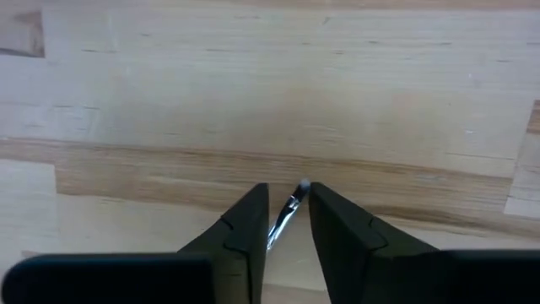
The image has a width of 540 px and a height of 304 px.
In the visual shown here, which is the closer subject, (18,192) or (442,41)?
(442,41)

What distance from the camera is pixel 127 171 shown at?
0.385 feet

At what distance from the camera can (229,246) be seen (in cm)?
6.0

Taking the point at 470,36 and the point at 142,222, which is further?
the point at 142,222

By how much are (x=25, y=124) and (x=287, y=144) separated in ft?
0.37

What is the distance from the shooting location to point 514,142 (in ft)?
0.33

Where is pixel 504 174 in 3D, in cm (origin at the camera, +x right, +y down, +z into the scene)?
(8.9, 0.9, 10.2)

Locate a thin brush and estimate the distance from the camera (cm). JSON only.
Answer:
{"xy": [285, 217], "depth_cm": 11.4}

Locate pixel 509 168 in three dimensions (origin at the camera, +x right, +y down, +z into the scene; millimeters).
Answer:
(90, 7, 102)

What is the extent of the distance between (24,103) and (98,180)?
0.04 meters

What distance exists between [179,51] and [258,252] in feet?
0.26

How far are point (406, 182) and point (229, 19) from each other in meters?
0.09

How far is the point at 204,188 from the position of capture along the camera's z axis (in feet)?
0.38

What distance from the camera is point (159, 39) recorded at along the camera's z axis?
0.346 ft

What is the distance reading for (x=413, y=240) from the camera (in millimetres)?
64

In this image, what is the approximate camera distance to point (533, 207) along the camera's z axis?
0.10 metres

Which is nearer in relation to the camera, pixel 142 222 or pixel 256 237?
pixel 256 237

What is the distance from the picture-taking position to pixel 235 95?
0.11 metres
